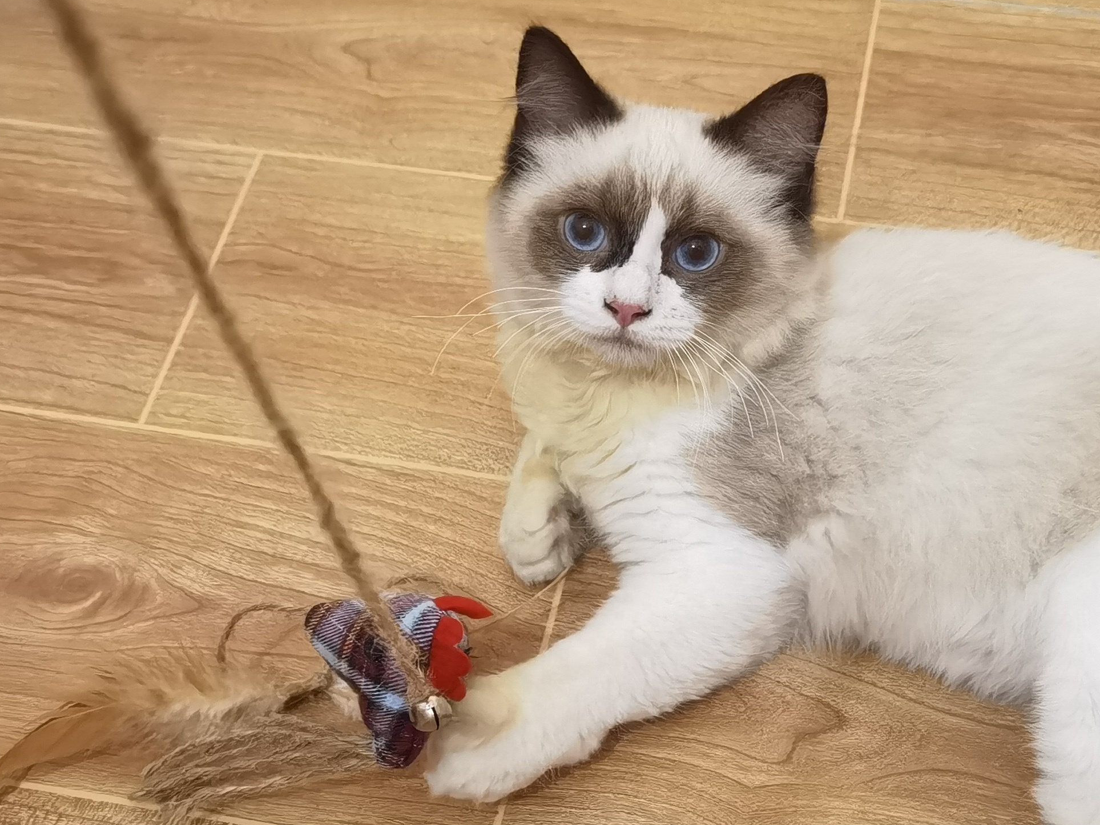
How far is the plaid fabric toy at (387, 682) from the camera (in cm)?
51.6
